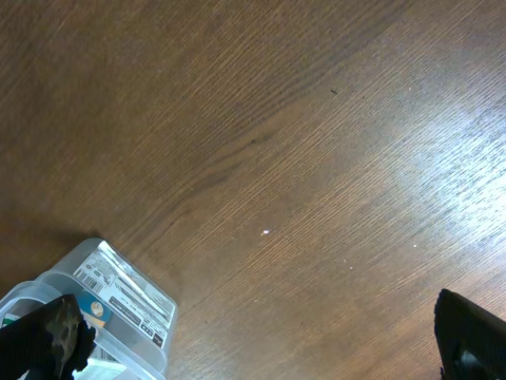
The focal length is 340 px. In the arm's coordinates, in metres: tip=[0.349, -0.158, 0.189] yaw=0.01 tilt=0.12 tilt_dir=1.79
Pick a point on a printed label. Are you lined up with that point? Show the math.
Printed label: at (106, 274)
Spot straight below the gripper: (253, 158)
Offset right in the picture ~ -0.117 m
Offset up in the picture ~ -0.089 m
Picture right, in the arm's axes = (cos(yaw), sin(yaw)) = (cos(0.01), sin(0.01)) = (1.000, 0.010)
Picture up, in the arm's axes = (-sin(yaw), cos(yaw)) = (-0.010, 1.000)
Move = offset right * picture right + offset up * picture up = -0.117 * (1.000, 0.010) + (-0.089) * (-0.010, 1.000) = (-0.116, -0.090) m
New position = tip + move = (0.349, -0.158) + (-0.116, -0.090) = (0.233, -0.248) m
Distance to move = sqrt((-0.116)**2 + (-0.090)**2) = 0.147 m
Lined up (within 0.02 m)? 0.147 >= 0.02, so no
